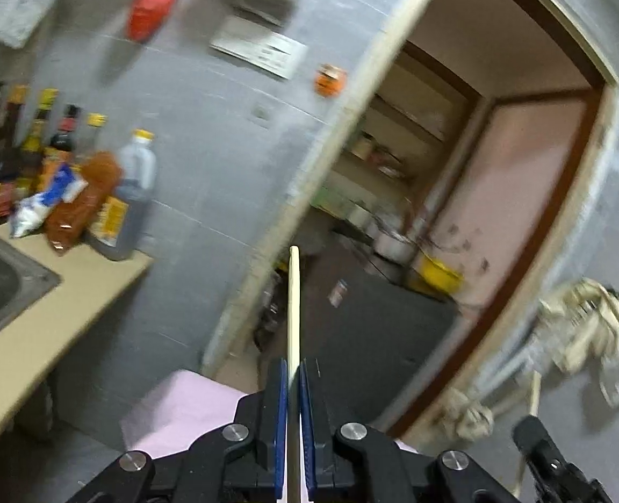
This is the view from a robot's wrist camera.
The pink cloth table at (184, 408) appears at a camera distance of 0.366 meters.
Along the optical axis, the open doorway at (430, 240) is offset behind pixel (143, 304) by 1.120 meters.
Ranking pixel (553, 289) and the beige counter at (27, 349) by depth, the farther comes out as pixel (553, 289).
The distance between the lens and pixel (548, 311) is 0.730 meters.
